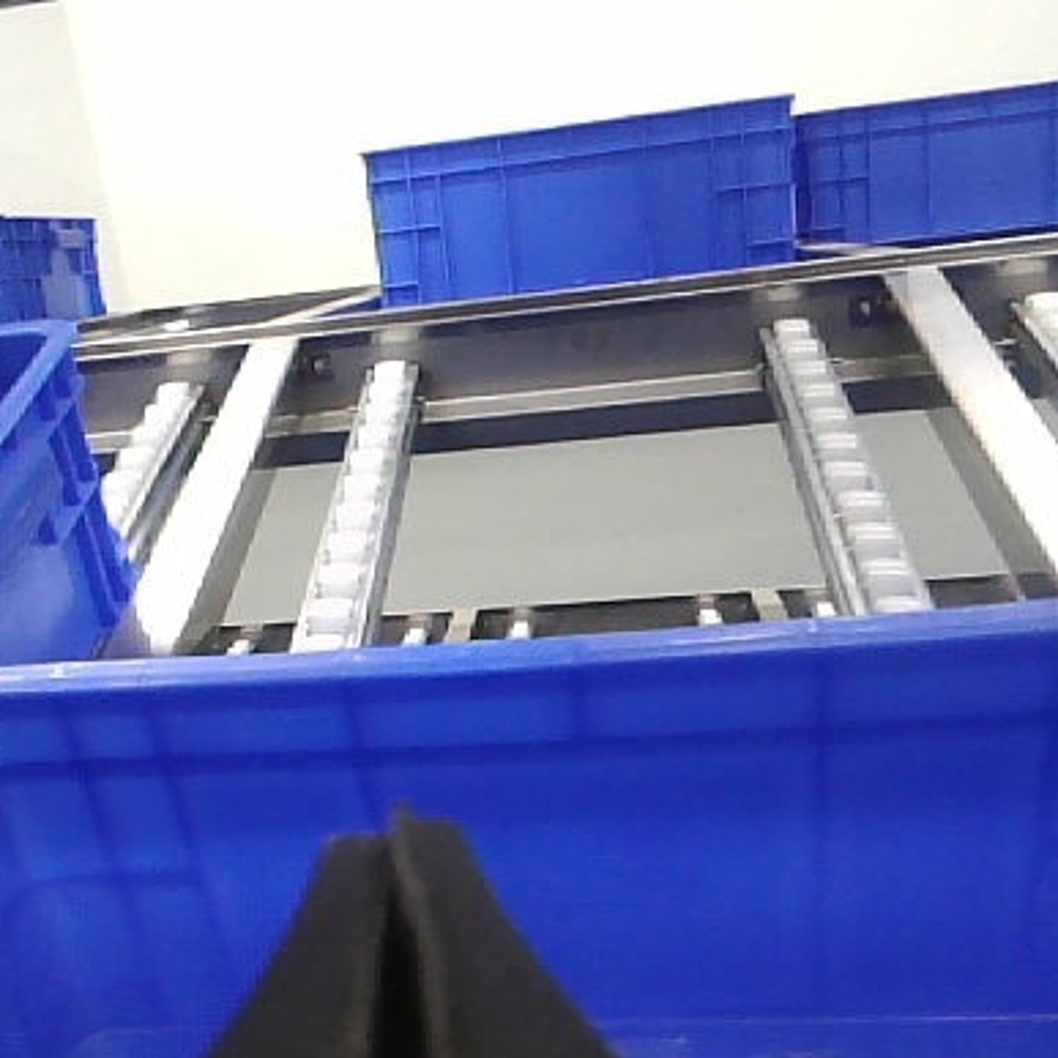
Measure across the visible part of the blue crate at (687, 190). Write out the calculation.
True size ≈ 42.8 cm
Edges: (374, 231), (792, 177)
Apparent size = √((792 - 374)² + (231 - 177)²) = 421 px
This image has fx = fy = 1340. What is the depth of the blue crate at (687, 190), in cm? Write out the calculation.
Distance = focal length · true size / apparent size = 1340 · 42.8 / 421 = 136.2 cm
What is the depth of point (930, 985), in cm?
45.0
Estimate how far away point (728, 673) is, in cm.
39.3
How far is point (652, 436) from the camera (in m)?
1.028
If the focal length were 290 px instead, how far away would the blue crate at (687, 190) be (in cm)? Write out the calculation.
Distance = focal length · true size / apparent size = 290 · 42.8 / 421 = 29.5 cm
